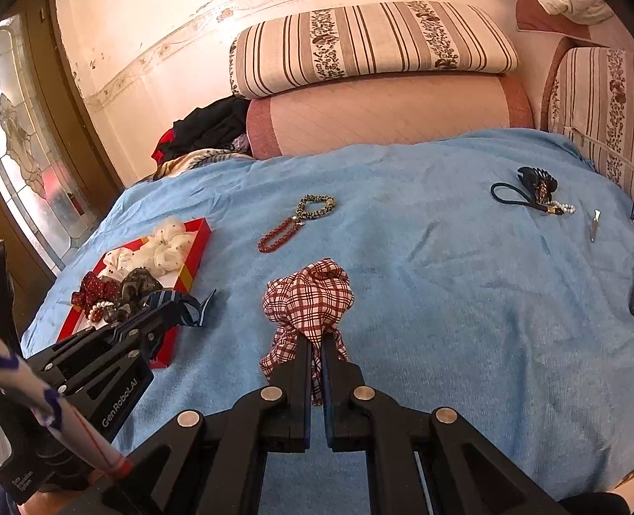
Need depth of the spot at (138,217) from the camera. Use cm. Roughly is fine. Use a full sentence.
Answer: Relative to the camera, the spot at (138,217) sits at a depth of 60 centimetres.
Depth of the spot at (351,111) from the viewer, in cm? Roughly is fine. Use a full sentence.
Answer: From the viewpoint of this photo, the spot at (351,111) is 58 centimetres away.
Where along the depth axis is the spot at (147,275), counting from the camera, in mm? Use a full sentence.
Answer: In camera coordinates, the spot at (147,275) has a depth of 291 millimetres.
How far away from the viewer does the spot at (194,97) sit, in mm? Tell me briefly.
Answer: The depth of the spot at (194,97) is 844 millimetres.
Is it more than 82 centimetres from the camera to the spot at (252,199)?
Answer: no
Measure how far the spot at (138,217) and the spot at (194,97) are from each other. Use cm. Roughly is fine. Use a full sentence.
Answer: The vector from the spot at (138,217) to the spot at (194,97) has a length of 59 centimetres.
